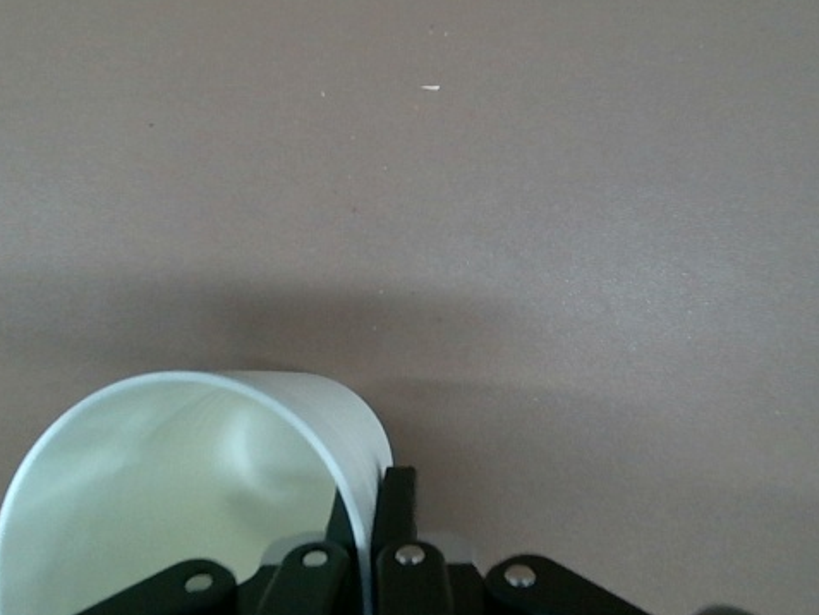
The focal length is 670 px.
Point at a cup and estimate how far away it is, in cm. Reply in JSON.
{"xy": [174, 466], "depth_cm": 18.9}
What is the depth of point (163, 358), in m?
0.24
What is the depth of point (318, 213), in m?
0.24
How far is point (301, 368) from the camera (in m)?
0.23
